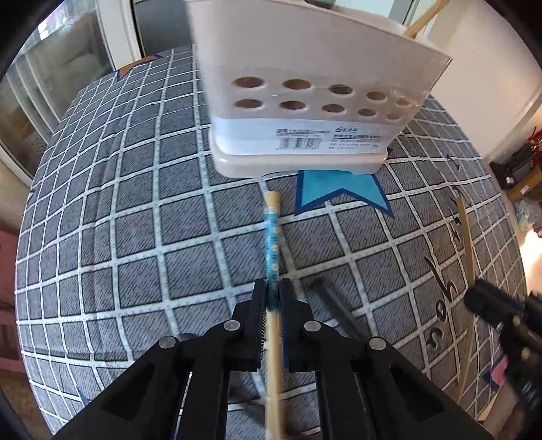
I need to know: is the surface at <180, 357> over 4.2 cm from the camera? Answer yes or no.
Yes.

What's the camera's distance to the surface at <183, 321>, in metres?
0.118 m.

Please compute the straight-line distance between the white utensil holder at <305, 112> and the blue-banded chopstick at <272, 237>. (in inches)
3.2 in.

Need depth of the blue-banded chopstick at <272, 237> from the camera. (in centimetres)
13.8 cm.

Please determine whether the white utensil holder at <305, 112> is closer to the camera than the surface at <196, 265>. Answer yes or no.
Yes.

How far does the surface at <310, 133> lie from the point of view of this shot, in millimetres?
123 mm.

